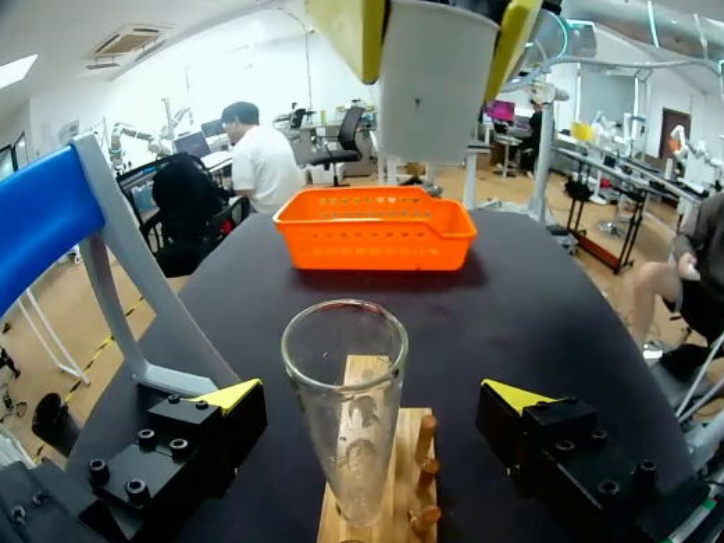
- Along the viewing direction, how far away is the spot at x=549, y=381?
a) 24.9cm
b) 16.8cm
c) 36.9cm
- a
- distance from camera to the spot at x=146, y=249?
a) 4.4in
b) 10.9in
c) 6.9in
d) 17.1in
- c
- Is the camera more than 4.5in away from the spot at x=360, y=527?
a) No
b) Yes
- b
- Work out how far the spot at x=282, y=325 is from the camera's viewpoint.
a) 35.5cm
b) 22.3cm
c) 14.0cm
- a
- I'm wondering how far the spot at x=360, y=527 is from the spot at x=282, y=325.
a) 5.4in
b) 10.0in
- b
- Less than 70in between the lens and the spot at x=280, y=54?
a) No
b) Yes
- a
